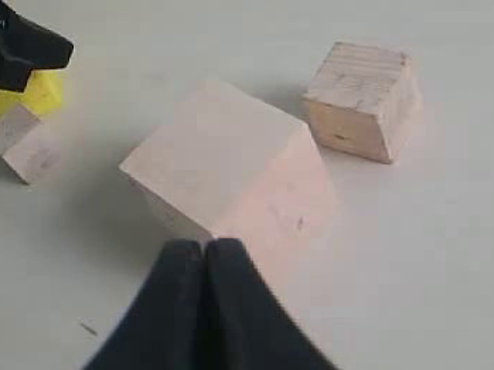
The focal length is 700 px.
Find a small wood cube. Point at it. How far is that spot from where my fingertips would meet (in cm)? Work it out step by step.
Where the fingertips would meet: at (203, 294), depth ≈ 12.0 cm
Small wood cube: at (361, 99), depth ≈ 40.4 cm
Ahead = object depth - fingertip depth = 40.4 - 12.0 = 28.4 cm
Right of the fingertips ≈ 9.5 cm
Down from the fingertips ≈ -3.3 cm
Straight-line distance = sqrt(ahead^2 + right^2 + down^2) = sqrt(28.4^2 + 9.5^2 + (-3.3)^2) = 30.1 cm
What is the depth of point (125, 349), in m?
0.083
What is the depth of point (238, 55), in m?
0.542
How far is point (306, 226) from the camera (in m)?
0.407
